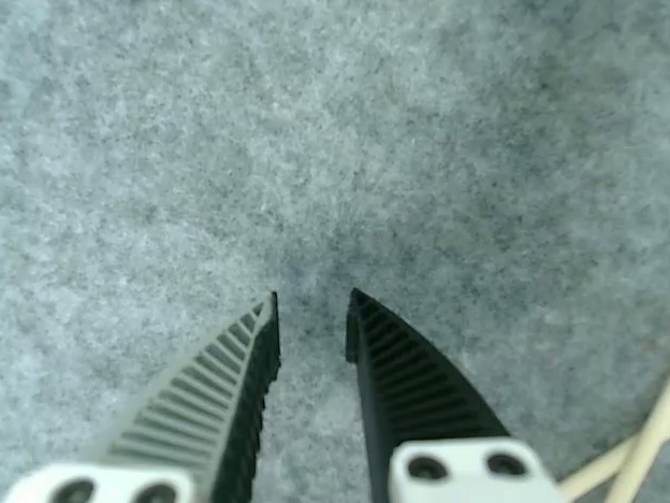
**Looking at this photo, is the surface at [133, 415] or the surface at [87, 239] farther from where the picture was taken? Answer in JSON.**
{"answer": "surface at [87, 239]"}

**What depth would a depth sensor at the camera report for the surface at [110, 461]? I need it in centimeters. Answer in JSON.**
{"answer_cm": 7.5}

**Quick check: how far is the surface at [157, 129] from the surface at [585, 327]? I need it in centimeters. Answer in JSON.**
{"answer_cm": 12.9}

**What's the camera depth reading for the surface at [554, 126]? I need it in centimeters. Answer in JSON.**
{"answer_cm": 12.7}

